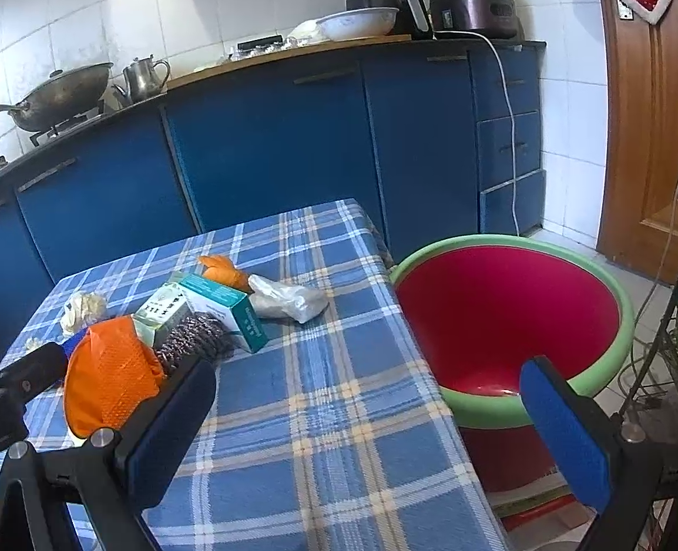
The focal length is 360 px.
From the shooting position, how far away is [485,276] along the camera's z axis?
413mm

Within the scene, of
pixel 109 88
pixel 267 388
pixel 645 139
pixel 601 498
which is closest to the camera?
pixel 601 498

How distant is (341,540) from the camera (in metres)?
0.147

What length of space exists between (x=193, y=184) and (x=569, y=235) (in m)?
1.358

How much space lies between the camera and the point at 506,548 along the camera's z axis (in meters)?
0.121

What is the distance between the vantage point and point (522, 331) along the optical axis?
429 mm

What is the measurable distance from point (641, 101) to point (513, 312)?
2.992ft

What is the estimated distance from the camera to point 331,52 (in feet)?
2.306

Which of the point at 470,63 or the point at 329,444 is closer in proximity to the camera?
the point at 329,444

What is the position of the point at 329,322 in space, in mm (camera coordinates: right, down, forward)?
(-8, 39, 296)

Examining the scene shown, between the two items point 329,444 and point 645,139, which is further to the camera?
point 645,139

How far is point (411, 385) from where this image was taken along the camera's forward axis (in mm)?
223

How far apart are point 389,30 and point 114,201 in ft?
2.536

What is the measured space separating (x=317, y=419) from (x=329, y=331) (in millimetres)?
84

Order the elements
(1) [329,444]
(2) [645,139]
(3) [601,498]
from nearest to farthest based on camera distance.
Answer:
(3) [601,498], (1) [329,444], (2) [645,139]

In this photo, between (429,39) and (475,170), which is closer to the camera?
(429,39)

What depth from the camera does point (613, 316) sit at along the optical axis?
260 millimetres

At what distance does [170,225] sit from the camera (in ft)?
2.349

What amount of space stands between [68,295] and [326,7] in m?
1.251

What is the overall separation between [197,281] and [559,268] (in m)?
0.376

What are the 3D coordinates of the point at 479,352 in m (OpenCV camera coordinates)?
(0.195, 0.110, 0.474)

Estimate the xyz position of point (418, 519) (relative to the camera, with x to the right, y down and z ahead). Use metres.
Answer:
(0.036, 0.123, 0.148)

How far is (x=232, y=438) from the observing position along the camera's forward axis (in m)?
0.215
